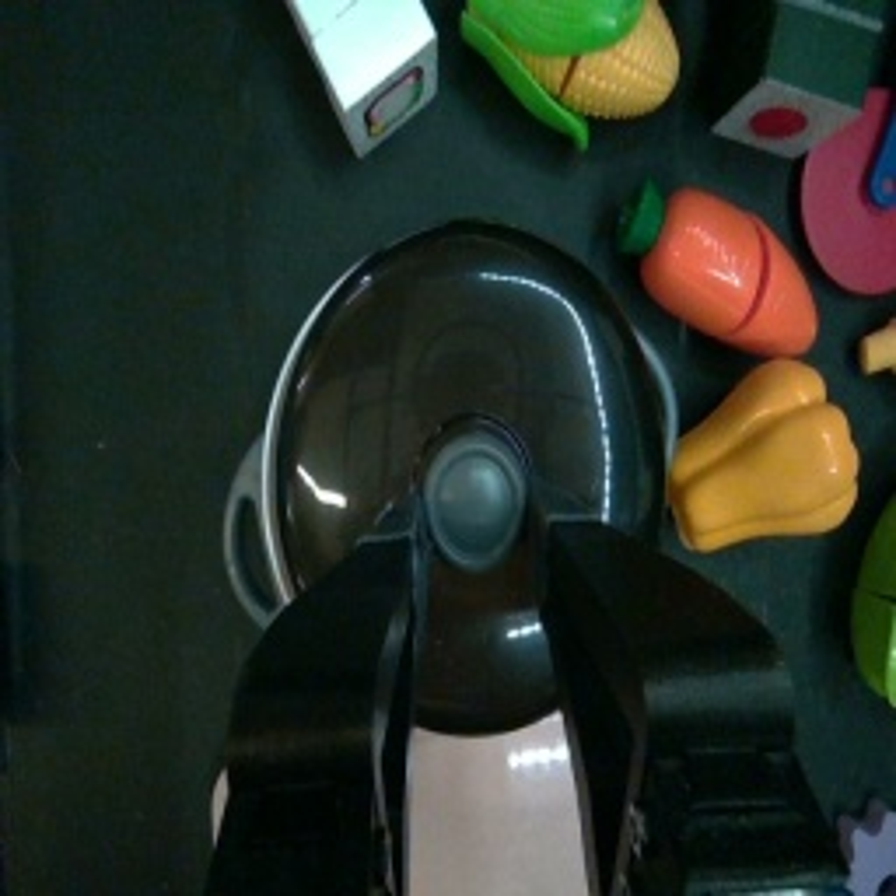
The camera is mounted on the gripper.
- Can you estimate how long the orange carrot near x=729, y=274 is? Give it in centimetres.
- 7.9 cm
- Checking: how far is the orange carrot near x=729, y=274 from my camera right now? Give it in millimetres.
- 205 mm
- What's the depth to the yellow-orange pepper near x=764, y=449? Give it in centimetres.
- 19.3 cm
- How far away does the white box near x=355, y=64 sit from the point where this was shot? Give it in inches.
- 7.7 in
